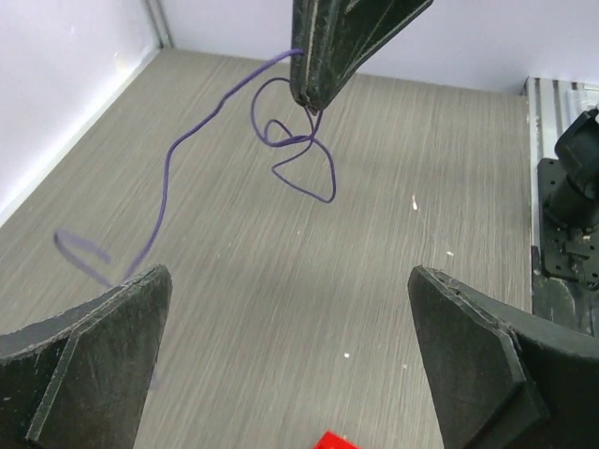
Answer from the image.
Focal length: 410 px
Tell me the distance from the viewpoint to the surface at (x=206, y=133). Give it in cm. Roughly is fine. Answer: 67cm, roughly.
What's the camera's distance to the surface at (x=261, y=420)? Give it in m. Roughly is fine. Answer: Looks like 0.40m.
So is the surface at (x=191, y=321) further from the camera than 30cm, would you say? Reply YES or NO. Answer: YES.
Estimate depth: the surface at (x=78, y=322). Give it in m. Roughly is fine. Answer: About 0.09m from the camera.
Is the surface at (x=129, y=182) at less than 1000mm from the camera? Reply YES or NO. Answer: YES.
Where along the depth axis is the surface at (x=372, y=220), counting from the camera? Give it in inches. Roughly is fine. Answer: About 21in.
